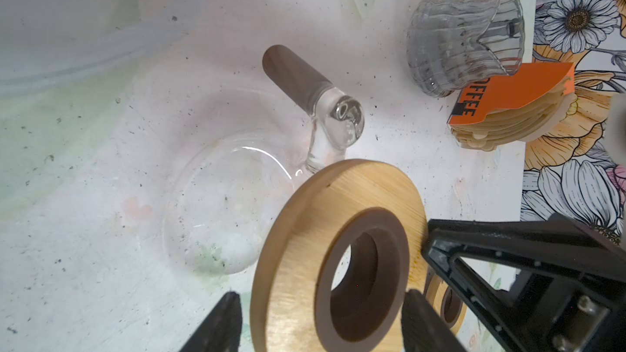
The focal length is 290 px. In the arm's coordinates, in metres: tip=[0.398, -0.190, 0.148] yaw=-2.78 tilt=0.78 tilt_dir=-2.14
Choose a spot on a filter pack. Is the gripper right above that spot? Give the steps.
Filter pack: pixel (500, 130)
Spot straight below the gripper: (297, 294)
Gap right in the image ~ 0.382 m
Gap up in the image ~ 0.055 m
Image right, in the arm's axes = (cos(yaw), sin(yaw)) = (cos(-2.78), sin(-2.78)) = (-0.935, -0.354)
Image up, in the arm's axes = (-sin(yaw), cos(yaw)) = (0.354, -0.935)
Move = gap right * image right + gap up * image up = 0.382 * (-0.935, -0.354) + 0.055 * (0.354, -0.935) = (-0.338, -0.187) m
New position = tip + move = (0.398, -0.190) + (-0.338, -0.187) = (0.060, -0.377) m
Distance to move = sqrt((-0.338)**2 + (-0.187)**2) = 0.386 m
Lined up (within 0.02 m)? 0.386 >= 0.02, so no
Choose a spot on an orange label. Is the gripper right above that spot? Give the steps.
Orange label: pixel (504, 94)
Spot straight below the gripper: (297, 294)
Gap right in the image ~ 0.365 m
Gap up in the image ~ 0.099 m
Image right, in the arm's axes = (cos(yaw), sin(yaw)) = (cos(-2.78), sin(-2.78)) = (-0.935, -0.354)
Image up, in the arm's axes = (-sin(yaw), cos(yaw)) = (0.354, -0.935)
Move = gap right * image right + gap up * image up = 0.365 * (-0.935, -0.354) + 0.099 * (0.354, -0.935) = (-0.306, -0.222) m
New position = tip + move = (0.398, -0.190) + (-0.306, -0.222) = (0.092, -0.412) m
Distance to move = sqrt((-0.306)**2 + (-0.222)**2) = 0.378 m
Lined up (within 0.02 m)? 0.378 >= 0.02, so no
